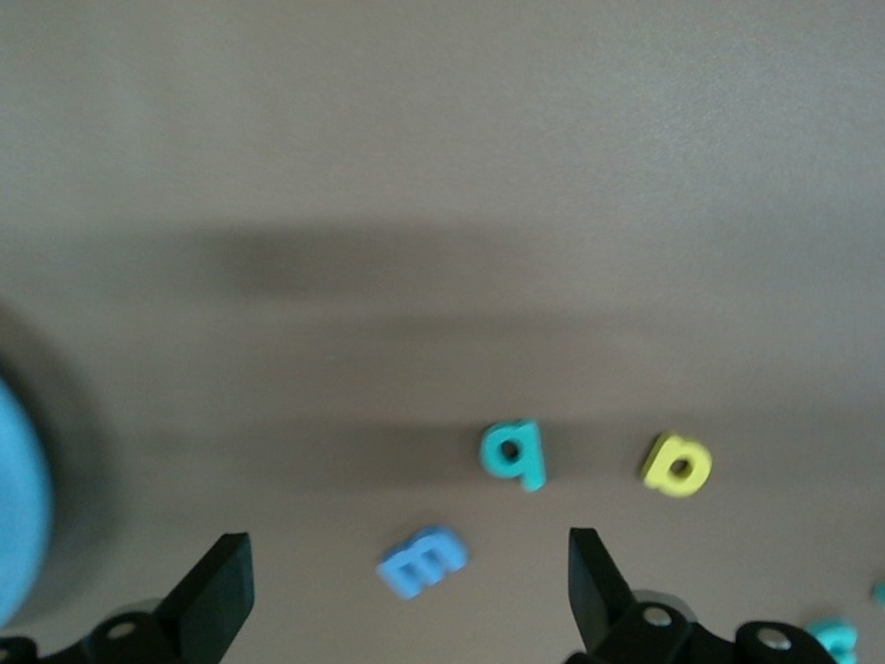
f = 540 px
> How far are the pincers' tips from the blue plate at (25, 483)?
The gap from the gripper tips to the blue plate at (25, 483) is around 19 centimetres.
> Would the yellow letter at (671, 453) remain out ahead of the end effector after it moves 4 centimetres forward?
Yes.
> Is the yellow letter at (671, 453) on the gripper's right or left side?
From the hand's current position, the yellow letter at (671, 453) is to the right.
